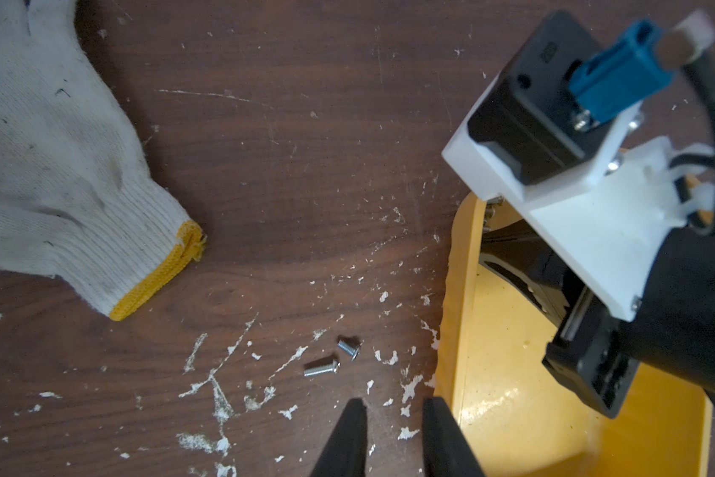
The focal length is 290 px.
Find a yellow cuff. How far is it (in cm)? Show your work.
Pixel: (188, 249)
Endpoints: (133, 312), (201, 230)
Size in the image = √((201 - 133)² + (312 - 230)²) = 107 px
Actual size ≈ 6.5 cm
Depth = focal length · actual size / size in the image = 290 · 6.5 / 107 = 17.6 cm
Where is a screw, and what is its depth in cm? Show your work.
Pixel: (329, 367)
Endpoints: (304, 376), (339, 363)
Size in the image = √((339 - 304)² + (376 - 363)²) = 37 px
Actual size ≈ 2.5 cm
Depth = focal length · actual size / size in the image = 290 · 2.5 / 37 = 19.6 cm
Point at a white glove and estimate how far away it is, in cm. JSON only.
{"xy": [78, 216], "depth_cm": 16.6}
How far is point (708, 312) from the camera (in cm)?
8.4
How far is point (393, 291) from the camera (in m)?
0.21
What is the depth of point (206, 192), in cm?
18.7
